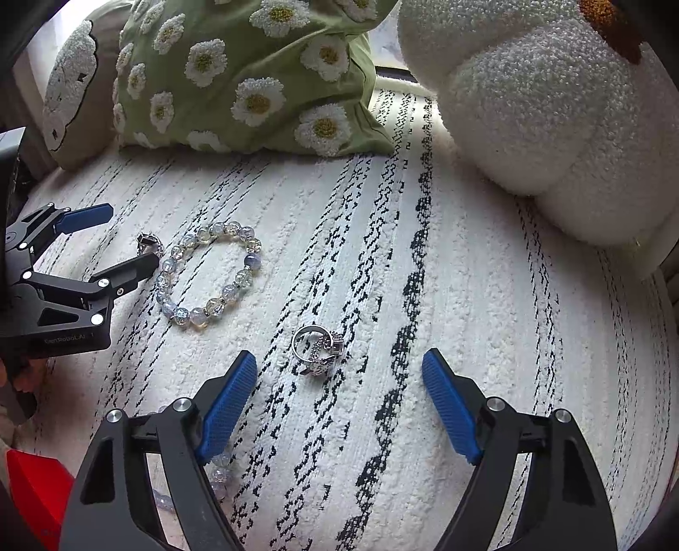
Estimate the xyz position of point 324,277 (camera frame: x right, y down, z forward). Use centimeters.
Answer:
(-0.8, -0.3, 14.7)

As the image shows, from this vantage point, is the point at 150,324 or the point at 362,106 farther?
the point at 362,106

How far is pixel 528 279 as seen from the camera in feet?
0.473

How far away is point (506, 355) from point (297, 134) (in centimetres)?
21.6

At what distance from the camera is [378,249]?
0.509 ft

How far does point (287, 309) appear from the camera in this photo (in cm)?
13.8

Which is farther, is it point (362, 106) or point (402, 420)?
point (362, 106)

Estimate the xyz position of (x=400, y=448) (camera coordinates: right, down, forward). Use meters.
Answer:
(0.029, 0.078, 0.101)

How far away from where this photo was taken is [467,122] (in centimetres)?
14.8

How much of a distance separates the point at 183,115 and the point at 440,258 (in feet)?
0.813

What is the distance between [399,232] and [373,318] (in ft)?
0.201

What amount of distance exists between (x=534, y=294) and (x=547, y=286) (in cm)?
1.7

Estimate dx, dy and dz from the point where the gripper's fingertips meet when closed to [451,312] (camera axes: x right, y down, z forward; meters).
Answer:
(0.062, -0.020, 0.005)

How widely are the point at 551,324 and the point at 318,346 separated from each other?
0.150m

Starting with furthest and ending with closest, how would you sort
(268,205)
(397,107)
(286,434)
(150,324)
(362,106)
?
1. (397,107)
2. (362,106)
3. (268,205)
4. (150,324)
5. (286,434)

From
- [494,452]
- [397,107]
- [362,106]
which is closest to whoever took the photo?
[494,452]

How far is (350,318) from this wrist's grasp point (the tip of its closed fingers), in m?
0.019

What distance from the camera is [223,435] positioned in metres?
0.071

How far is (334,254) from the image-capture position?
15.5cm

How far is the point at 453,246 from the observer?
156mm

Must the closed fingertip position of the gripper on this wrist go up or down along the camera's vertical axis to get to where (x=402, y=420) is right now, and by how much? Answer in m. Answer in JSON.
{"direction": "down", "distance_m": 0.029}

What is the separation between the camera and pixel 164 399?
11.1 centimetres

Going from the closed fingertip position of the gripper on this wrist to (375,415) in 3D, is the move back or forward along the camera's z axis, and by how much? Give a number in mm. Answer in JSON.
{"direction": "back", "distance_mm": 19}

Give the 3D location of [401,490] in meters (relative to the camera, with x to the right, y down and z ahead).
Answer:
(0.030, 0.097, 0.090)

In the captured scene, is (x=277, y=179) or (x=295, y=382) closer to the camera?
(x=295, y=382)

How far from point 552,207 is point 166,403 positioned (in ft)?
0.976

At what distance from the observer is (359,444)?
0.103 meters
